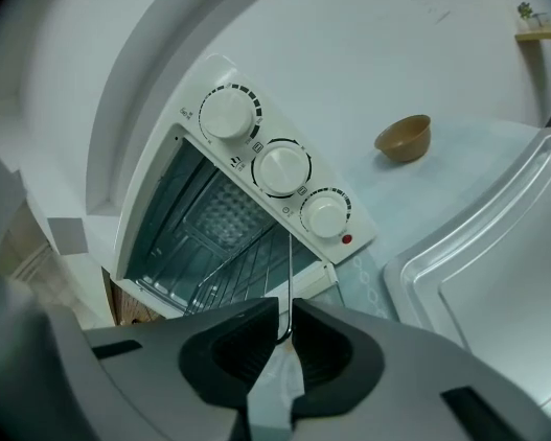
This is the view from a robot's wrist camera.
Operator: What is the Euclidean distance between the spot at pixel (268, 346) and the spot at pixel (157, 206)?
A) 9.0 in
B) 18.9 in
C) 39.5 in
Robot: A)
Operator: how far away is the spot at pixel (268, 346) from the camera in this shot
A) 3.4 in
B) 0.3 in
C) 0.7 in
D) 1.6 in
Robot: A)
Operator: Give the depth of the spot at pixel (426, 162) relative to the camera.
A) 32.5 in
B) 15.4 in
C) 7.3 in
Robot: C)
